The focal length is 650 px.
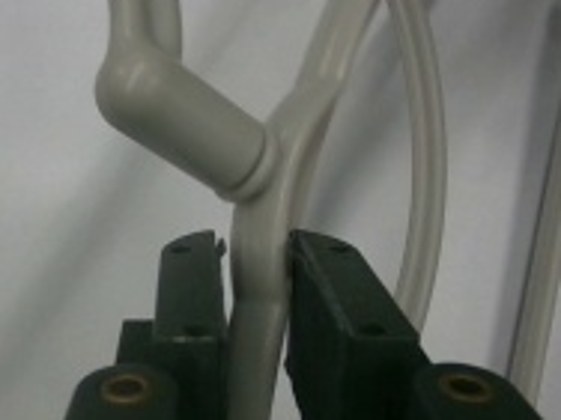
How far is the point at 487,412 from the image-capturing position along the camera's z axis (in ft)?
0.22

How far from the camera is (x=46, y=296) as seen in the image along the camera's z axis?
153mm

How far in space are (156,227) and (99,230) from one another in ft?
0.05

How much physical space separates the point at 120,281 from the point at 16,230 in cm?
3.0

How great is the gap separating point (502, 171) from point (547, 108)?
0.03 m

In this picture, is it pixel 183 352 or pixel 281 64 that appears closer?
pixel 183 352

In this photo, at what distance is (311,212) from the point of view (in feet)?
0.56

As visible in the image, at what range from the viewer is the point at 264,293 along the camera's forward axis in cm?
9.4

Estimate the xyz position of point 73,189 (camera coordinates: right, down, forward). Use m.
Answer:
(-0.054, -0.005, 0.162)

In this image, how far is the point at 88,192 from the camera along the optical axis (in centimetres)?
16.3

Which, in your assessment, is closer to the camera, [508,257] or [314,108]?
[314,108]

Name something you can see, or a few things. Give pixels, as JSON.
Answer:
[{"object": "hanger", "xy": [258, 272]}]

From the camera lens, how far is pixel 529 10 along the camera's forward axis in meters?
0.20

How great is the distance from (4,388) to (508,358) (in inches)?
4.92

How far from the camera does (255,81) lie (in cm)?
18.1

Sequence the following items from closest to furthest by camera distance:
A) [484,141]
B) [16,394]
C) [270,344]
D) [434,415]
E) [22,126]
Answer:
1. [434,415]
2. [270,344]
3. [16,394]
4. [22,126]
5. [484,141]

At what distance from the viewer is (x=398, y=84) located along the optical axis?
18.9cm

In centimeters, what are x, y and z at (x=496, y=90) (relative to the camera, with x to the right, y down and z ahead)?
(6.0, -3.4, 19.3)
